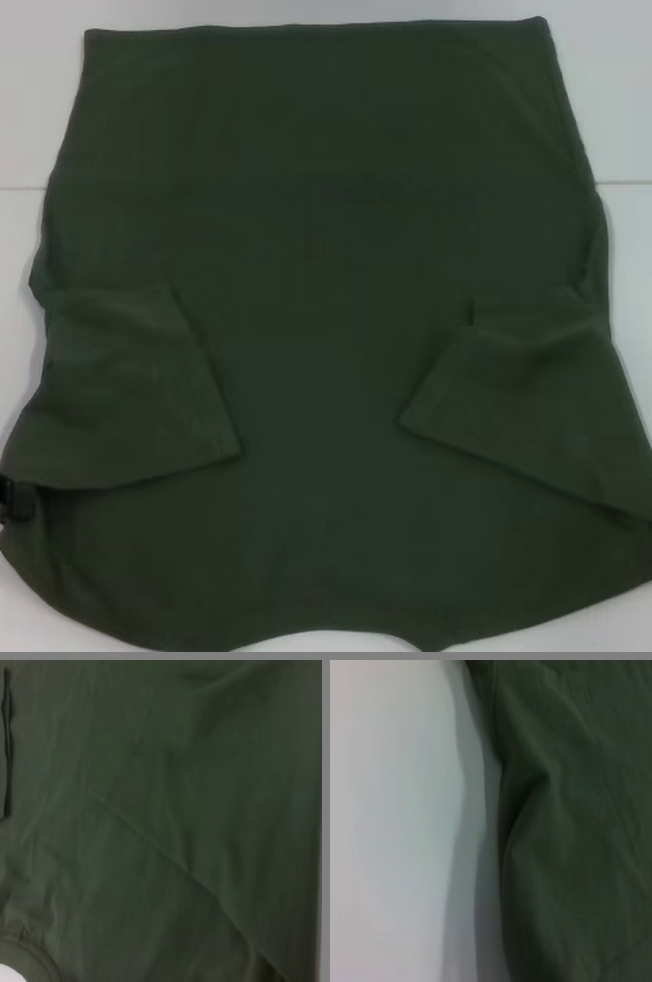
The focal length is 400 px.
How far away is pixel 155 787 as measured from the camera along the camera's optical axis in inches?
11.48

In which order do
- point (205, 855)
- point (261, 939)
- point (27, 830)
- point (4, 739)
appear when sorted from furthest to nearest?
1. point (4, 739)
2. point (27, 830)
3. point (205, 855)
4. point (261, 939)

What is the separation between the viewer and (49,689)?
418 mm

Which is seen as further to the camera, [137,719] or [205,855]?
[137,719]

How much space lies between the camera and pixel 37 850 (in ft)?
1.181

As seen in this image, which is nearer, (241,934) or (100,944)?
(241,934)

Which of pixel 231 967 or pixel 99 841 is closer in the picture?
pixel 231 967

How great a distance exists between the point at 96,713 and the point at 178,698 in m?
0.092

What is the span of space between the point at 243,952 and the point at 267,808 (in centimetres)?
8.1

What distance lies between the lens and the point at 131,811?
300 mm

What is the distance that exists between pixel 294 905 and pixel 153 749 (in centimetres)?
15.3

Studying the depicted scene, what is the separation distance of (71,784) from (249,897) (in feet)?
0.638

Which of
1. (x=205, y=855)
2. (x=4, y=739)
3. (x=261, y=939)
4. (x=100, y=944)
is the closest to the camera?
(x=261, y=939)

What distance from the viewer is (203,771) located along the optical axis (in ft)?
0.883

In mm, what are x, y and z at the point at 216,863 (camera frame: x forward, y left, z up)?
(245, -33, -25)

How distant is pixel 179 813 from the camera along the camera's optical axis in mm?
272

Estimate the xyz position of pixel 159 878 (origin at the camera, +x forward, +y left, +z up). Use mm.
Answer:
(269, 1, -39)

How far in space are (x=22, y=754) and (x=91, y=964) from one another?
232 mm

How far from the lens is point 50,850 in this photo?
13.73 inches

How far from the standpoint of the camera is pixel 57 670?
417 millimetres

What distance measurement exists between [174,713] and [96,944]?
0.176 meters

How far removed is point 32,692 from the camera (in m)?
0.438

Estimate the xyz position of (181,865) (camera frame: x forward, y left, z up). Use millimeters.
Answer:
(260, -14, -29)
